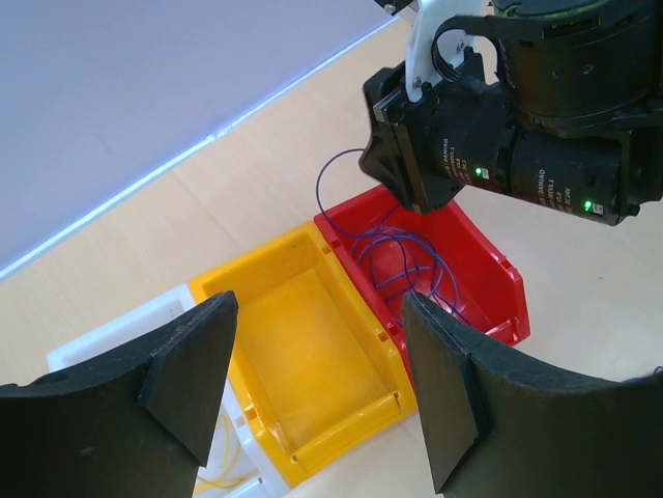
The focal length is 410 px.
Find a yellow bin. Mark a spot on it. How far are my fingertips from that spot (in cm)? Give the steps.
Where the fingertips would meet: at (318, 299), depth ≈ 14.9 cm
Yellow bin: at (318, 378), depth ≈ 37.7 cm
Ahead = object depth - fingertip depth = 37.7 - 14.9 = 22.8 cm
Right of the fingertips ≈ -0.9 cm
Down from the fingertips ≈ 9.8 cm
Total distance = sqrt(ahead^2 + right^2 + down^2) = sqrt(22.8^2 + (-0.9)^2 + 9.8^2) = 24.8 cm
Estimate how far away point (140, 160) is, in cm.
47.1
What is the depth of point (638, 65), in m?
0.142
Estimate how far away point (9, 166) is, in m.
0.376
